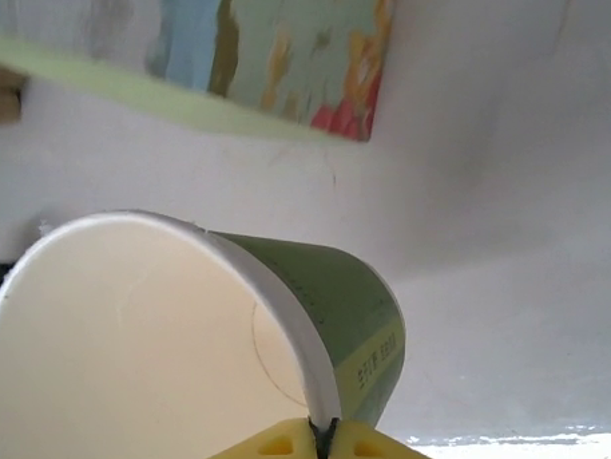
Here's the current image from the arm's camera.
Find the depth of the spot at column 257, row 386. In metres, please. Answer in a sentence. Along the camera's viewing axis, the spot at column 257, row 386 is 0.178 m out.
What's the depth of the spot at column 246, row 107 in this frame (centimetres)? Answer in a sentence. The range from the camera to the spot at column 246, row 107 is 20.7 cm.
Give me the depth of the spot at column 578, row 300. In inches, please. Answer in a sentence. The distance between the lens and the spot at column 578, row 300 is 9.1 in.
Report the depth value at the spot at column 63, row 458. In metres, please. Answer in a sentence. The spot at column 63, row 458 sits 0.128 m from the camera.
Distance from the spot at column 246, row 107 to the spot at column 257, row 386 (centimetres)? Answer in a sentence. The distance separating the spot at column 257, row 386 and the spot at column 246, row 107 is roughly 10.5 cm.
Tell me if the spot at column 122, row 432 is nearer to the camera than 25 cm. Yes
